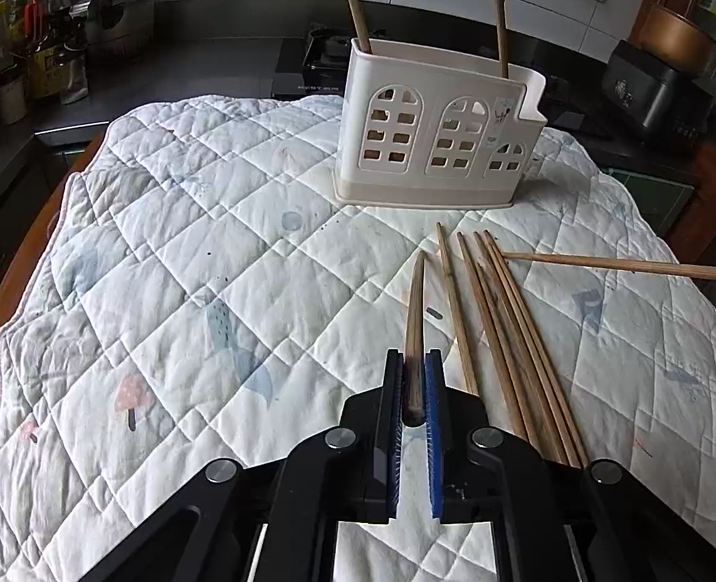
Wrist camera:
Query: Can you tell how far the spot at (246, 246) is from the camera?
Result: 30.2 cm
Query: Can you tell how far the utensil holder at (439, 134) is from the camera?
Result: 30.3 cm
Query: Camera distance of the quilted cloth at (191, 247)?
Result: 29.4 cm
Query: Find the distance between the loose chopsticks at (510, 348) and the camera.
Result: 26.3 cm
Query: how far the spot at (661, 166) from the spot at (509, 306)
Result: 79.3 cm
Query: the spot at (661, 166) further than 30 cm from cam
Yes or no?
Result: yes
